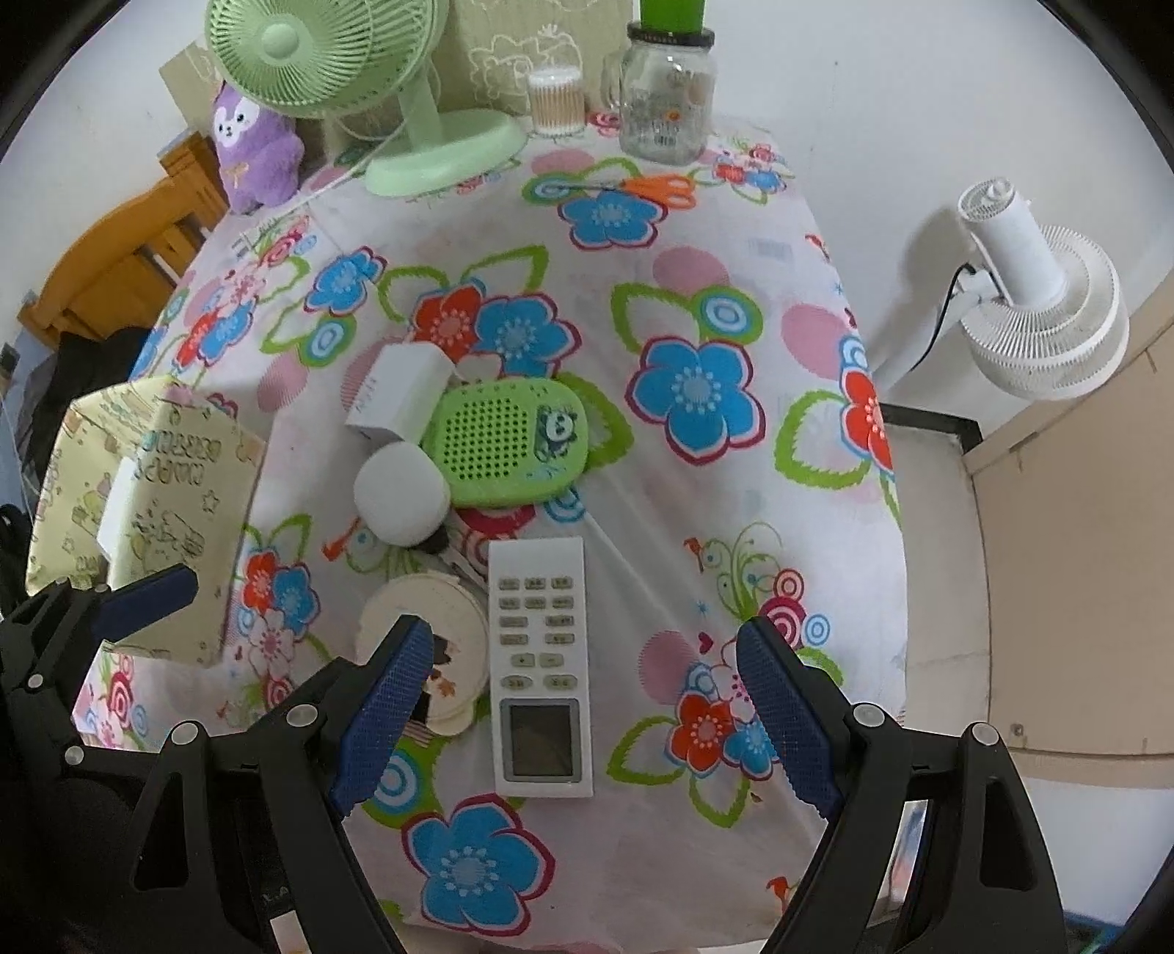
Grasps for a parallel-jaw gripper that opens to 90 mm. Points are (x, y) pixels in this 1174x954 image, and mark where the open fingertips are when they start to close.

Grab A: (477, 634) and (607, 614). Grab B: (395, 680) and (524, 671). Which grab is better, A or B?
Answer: A

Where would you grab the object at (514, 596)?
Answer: [[475, 669], [612, 668]]

